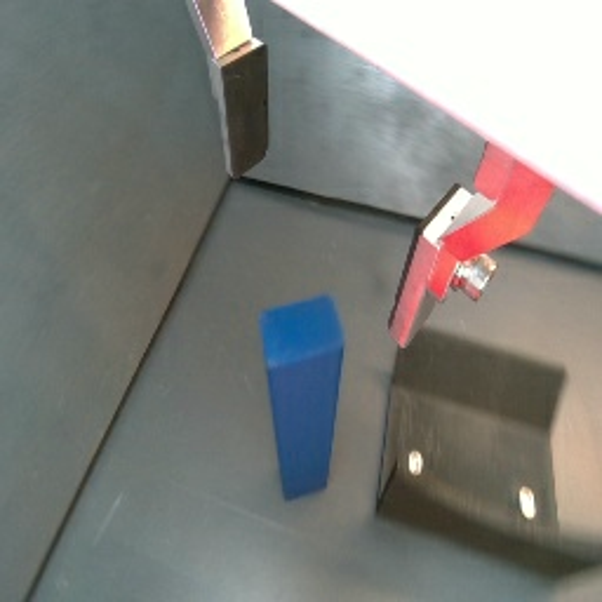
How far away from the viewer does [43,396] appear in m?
0.26

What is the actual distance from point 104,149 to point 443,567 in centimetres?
36.0

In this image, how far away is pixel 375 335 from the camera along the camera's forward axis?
0.33 metres

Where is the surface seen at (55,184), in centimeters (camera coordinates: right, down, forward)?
(-18.7, -7.0, 28.6)

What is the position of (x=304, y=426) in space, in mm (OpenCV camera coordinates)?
(5, 47, 187)

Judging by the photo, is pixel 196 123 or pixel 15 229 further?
pixel 196 123

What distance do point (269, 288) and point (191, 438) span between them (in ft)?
0.41

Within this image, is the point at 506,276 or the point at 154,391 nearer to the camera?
the point at 154,391

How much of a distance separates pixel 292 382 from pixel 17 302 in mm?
220

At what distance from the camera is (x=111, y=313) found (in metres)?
0.30

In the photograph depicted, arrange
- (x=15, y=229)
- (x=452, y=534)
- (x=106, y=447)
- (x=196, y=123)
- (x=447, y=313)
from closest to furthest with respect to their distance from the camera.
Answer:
(x=452, y=534), (x=15, y=229), (x=106, y=447), (x=447, y=313), (x=196, y=123)

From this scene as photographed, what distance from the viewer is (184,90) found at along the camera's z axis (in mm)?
390

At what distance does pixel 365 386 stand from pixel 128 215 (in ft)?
0.77

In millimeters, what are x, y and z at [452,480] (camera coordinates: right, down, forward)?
(113, 95, 261)

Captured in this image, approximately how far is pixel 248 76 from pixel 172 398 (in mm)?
237

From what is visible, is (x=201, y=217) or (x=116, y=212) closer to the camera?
(x=116, y=212)

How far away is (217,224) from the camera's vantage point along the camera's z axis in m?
0.39

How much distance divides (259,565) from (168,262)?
21.3cm

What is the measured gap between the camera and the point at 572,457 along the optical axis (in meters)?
0.27

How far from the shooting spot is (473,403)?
28.4 centimetres

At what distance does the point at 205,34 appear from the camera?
112 mm

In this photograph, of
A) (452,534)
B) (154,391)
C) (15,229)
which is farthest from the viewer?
(154,391)

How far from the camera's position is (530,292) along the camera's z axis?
0.34 m
